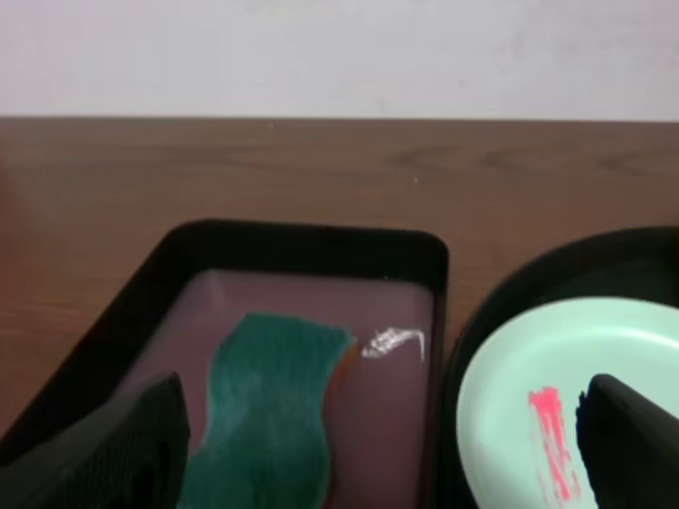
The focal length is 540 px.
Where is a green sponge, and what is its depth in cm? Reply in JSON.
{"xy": [258, 468], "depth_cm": 22.6}
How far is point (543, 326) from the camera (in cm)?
31.0
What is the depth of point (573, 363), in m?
0.300
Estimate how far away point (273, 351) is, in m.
0.281
